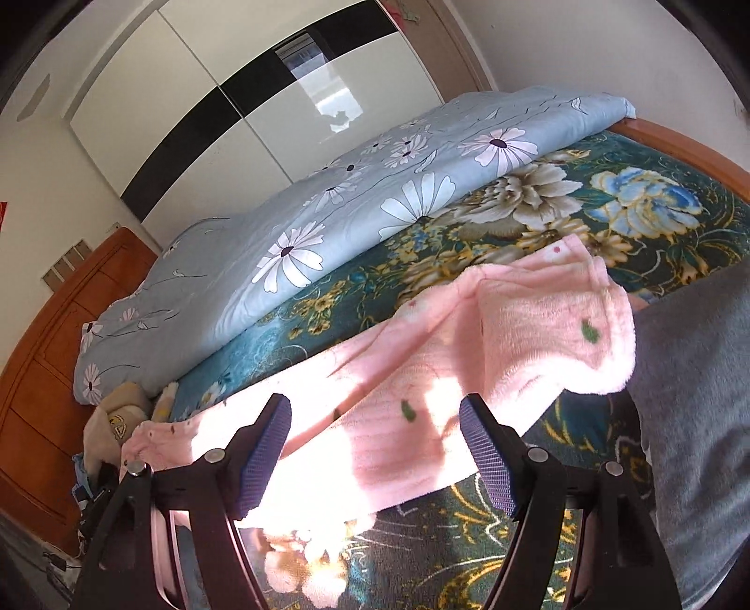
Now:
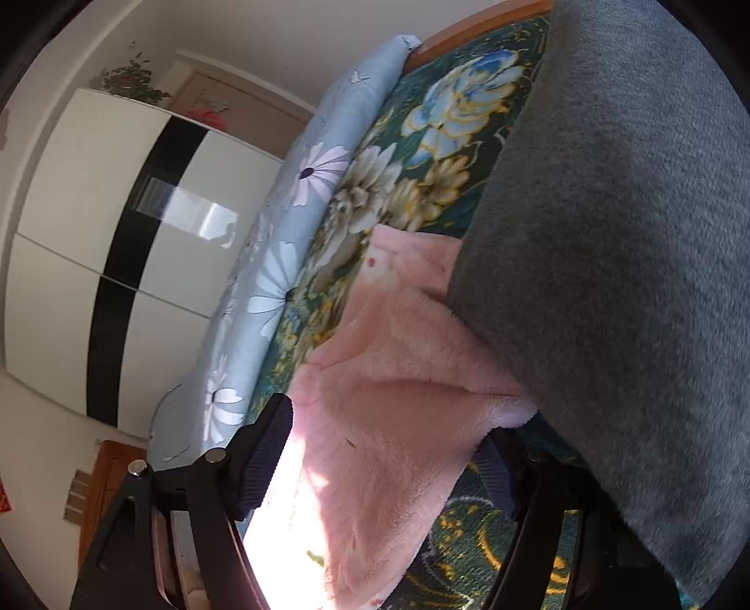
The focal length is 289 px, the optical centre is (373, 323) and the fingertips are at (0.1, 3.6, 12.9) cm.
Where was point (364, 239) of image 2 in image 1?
[527, 233]
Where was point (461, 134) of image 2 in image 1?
[636, 228]
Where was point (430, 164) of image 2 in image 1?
[604, 227]
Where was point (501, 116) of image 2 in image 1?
[667, 243]
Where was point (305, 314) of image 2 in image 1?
[437, 246]
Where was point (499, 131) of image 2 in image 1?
[660, 251]
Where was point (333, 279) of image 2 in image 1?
[481, 240]
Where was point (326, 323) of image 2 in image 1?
[462, 267]
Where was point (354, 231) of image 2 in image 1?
[518, 220]
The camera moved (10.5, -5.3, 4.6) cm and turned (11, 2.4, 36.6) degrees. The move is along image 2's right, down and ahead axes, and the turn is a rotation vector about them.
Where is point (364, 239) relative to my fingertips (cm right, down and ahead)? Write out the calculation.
Match in image 1: (527, 233)
Lens distortion: too large to triangulate
Depth ≈ 30.9 cm
Right of the camera ≈ -0.9 cm
Down from the camera ≈ -9.3 cm
From the fingertips = (right, down, depth) − fingertips = (-0.9, -9.3, 30.9) − (0.1, 3.6, 12.9) = (-1.0, -12.9, 18.0) cm
Between the fingers? no
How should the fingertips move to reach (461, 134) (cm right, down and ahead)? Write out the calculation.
Match in image 1: (636, 228)
Lens distortion: too large to triangulate
Depth ≈ 21.9 cm
Right of the camera ≈ 8.2 cm
Down from the camera ≈ -17.7 cm
From the fingertips = (right, down, depth) − fingertips = (8.2, -17.7, 21.9) − (0.1, 3.6, 12.9) = (8.1, -21.3, 9.0) cm
Between the fingers? no
